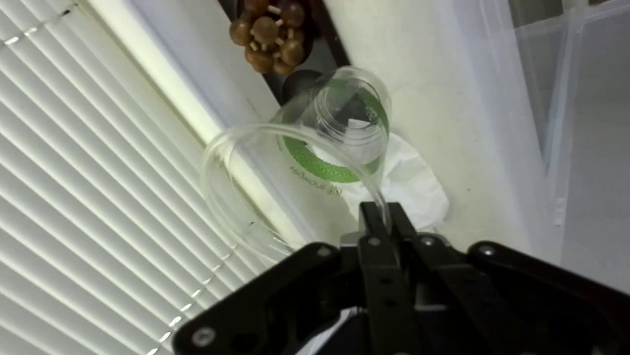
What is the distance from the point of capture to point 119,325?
380 mm

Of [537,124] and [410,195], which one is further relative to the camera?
[537,124]

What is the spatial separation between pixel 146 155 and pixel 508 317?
40.4 centimetres

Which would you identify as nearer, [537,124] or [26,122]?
[26,122]

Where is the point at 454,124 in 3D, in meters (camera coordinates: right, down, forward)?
(0.137, -0.055, 0.363)

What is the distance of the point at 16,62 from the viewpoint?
1.047ft

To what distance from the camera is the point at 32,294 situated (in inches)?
12.83

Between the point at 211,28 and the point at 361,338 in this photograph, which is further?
the point at 211,28

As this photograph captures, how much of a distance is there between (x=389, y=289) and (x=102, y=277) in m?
0.369

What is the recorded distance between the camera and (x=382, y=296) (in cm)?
9.1

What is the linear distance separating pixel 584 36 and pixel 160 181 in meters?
1.328

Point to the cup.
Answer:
(327, 169)

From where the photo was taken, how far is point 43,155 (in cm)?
33.0

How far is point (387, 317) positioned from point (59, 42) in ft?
1.336

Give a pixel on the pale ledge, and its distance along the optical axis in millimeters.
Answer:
(433, 99), 354 millimeters

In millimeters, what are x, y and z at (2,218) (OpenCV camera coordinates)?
(-269, 33, 309)

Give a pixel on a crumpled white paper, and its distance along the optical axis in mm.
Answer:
(418, 184), 432 mm

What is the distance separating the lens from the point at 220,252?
0.475m

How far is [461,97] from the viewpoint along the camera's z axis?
0.339 metres

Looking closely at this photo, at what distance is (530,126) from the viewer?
518 millimetres
